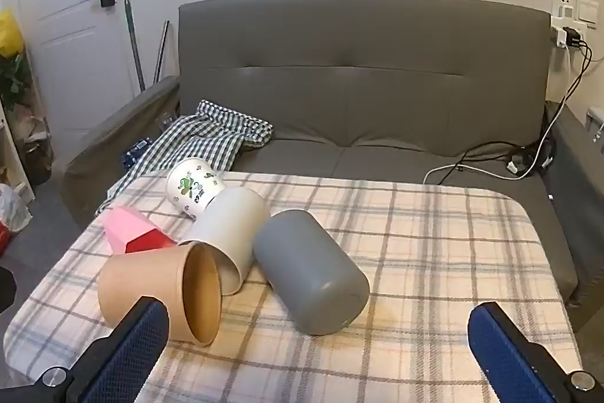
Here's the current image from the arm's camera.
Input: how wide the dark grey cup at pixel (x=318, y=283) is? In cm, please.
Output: Something like 6.6 cm.
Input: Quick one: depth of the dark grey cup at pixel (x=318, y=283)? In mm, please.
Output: It's roughly 272 mm from the lens.
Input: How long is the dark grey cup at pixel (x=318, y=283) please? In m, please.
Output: It's 0.115 m long.
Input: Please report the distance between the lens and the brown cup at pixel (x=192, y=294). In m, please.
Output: The brown cup at pixel (x=192, y=294) sits about 0.318 m away.
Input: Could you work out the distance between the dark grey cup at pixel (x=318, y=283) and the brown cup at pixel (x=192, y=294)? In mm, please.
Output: I'd say 132 mm.
